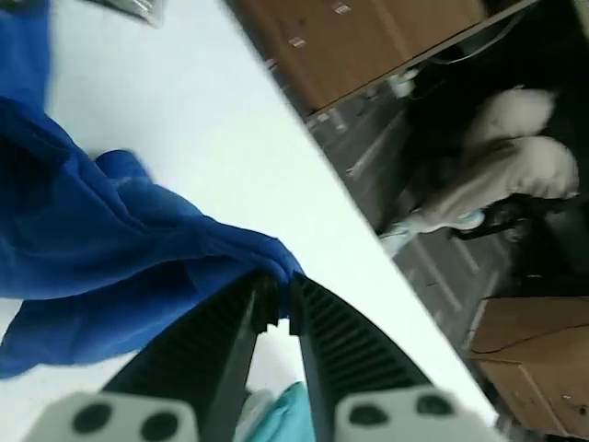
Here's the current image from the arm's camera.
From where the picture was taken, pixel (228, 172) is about 37.8 cm away.
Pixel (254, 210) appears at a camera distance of 38.9 cm.
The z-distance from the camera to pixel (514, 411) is 172.5 cm.
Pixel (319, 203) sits 43.8 cm from the camera.
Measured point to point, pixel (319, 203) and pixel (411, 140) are 143.2 cm apart.
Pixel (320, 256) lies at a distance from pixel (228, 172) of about 12.8 cm.
